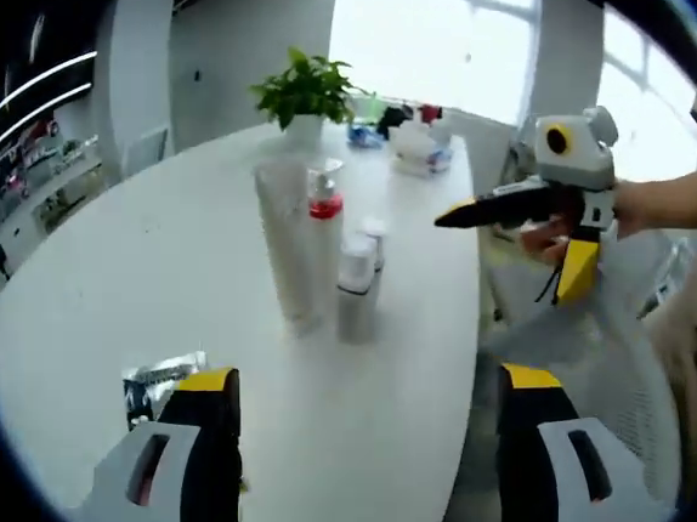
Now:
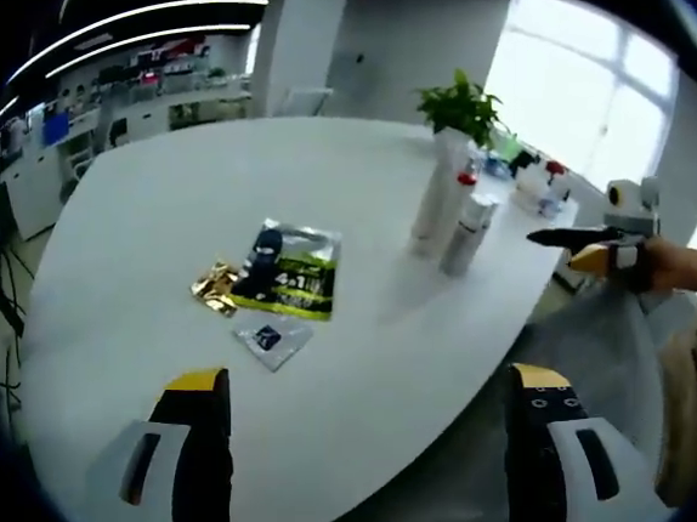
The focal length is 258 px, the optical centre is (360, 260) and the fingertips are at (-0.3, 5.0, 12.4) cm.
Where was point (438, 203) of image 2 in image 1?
[298, 267]
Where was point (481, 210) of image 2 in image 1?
[363, 263]
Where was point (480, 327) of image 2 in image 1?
[424, 399]
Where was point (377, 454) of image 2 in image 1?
out of view
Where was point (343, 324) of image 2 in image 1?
[261, 484]
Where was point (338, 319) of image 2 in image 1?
[254, 485]
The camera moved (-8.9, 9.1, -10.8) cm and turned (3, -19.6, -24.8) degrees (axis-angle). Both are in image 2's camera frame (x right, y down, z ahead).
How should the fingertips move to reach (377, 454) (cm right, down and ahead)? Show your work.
In image 1: out of view, so can't triangulate
Depth ≈ 16.9 cm
Right of the camera ≈ 1.4 cm
Down from the camera ≈ 16.1 cm
Offset = (right, down, depth) − fingertips = (1.4, 16.1, 16.9) − (-0.3, 5.0, 12.4) = (1.7, 11.1, 4.5) cm
Would the fingertips close on that exact spot? no
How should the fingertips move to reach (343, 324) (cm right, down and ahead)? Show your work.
In image 1: (261, 484)
Lens distortion: too large to triangulate
Depth ≈ 26.8 cm
Right of the camera ≈ -1.8 cm
Down from the camera ≈ 6.8 cm
Offset = (right, down, depth) − fingertips = (-1.8, 6.8, 26.8) − (-0.3, 5.0, 12.4) = (-1.5, 1.8, 14.4) cm
Would the fingertips close on that exact spot? no
